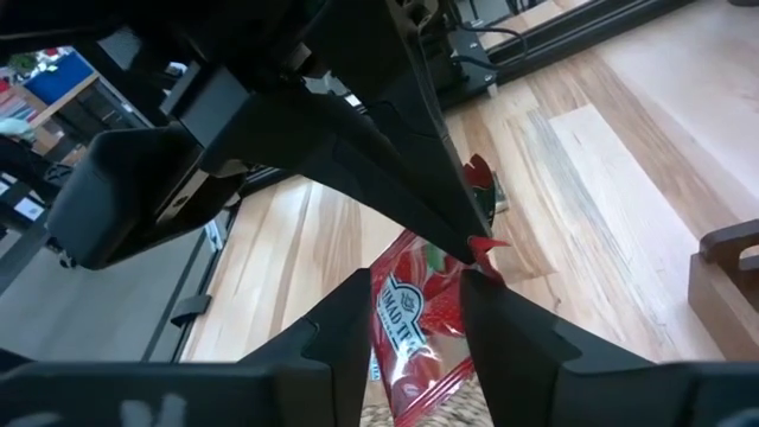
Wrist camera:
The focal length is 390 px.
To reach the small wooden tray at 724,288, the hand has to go right.
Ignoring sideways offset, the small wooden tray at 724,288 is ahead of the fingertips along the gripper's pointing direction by 71 mm.
